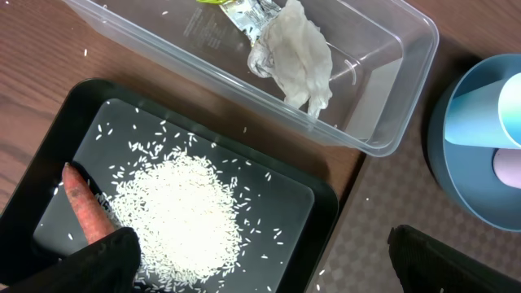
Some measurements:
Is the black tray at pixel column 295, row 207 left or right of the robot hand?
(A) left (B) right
(B)
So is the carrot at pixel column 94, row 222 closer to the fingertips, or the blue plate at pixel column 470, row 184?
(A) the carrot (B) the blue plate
(A)
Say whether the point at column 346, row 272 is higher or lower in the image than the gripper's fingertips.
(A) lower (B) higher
(A)
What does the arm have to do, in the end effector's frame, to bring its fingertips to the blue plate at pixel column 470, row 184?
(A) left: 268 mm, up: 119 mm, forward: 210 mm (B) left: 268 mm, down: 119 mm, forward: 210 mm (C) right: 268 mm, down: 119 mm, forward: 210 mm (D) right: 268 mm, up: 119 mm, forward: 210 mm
(C)
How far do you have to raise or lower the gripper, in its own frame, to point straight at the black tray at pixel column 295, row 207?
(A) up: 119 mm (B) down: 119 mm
(B)
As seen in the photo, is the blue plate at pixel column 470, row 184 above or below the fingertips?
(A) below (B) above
(B)
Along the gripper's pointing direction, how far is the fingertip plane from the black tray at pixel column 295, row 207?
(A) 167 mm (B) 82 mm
(A)
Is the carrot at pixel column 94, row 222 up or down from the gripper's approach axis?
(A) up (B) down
(B)
